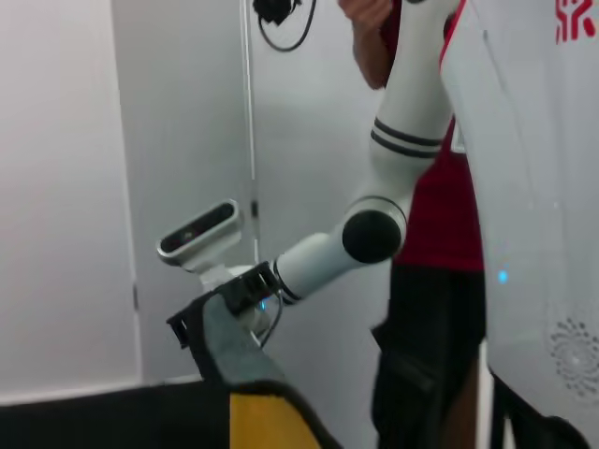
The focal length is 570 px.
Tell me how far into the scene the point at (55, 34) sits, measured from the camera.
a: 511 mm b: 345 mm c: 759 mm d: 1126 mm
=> c
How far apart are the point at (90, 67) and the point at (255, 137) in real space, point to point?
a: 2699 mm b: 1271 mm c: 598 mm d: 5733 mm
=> c
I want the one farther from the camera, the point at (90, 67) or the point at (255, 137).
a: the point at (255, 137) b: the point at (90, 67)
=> a
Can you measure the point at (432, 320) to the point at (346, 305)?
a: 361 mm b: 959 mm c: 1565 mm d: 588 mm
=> d
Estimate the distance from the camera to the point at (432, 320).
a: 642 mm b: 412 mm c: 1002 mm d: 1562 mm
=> c
